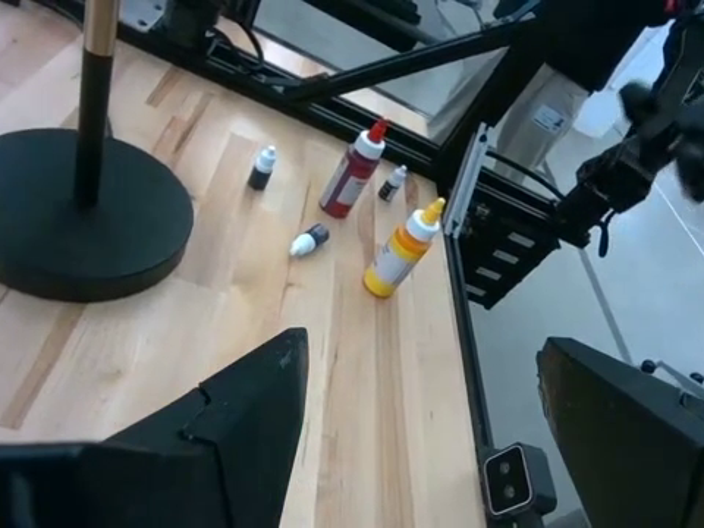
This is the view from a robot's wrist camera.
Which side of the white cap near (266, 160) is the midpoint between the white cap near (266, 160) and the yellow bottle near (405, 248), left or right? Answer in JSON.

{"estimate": "right"}

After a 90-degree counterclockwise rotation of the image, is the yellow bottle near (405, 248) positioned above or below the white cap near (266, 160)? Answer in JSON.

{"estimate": "above"}

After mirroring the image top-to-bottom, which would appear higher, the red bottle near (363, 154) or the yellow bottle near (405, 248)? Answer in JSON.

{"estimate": "the yellow bottle"}

